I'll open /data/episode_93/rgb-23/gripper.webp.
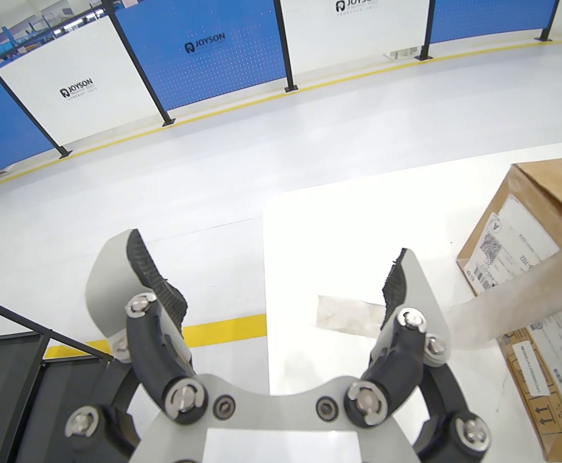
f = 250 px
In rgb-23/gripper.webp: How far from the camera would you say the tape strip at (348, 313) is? Around 0.33 m.
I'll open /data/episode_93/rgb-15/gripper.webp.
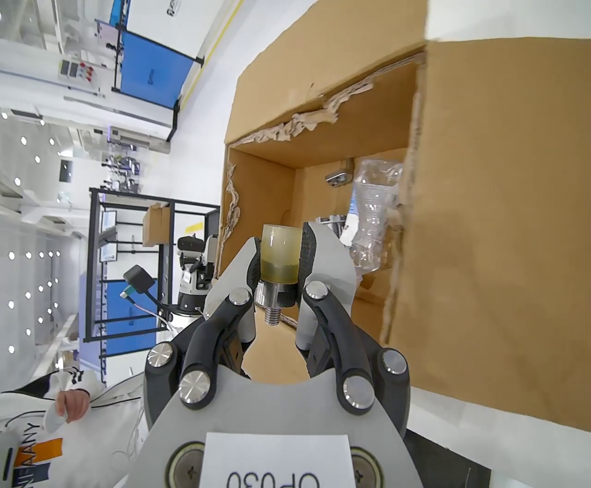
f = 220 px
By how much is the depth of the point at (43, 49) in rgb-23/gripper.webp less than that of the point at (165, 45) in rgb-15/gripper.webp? 0.87 m.
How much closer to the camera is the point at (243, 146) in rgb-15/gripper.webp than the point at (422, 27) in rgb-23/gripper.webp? 2.00 m.
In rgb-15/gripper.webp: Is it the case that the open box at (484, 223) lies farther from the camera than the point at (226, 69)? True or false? False.
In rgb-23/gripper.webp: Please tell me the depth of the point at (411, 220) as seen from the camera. Around 0.41 m.
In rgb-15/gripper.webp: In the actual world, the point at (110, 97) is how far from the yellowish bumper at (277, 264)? Around 5.19 m.
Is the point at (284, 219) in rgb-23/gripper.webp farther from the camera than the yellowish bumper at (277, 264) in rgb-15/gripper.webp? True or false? True.
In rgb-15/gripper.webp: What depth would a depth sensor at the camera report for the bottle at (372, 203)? Around 0.27 m.
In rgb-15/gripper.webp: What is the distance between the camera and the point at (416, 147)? Around 0.14 m.
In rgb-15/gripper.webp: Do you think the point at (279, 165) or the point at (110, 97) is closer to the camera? The point at (279, 165).
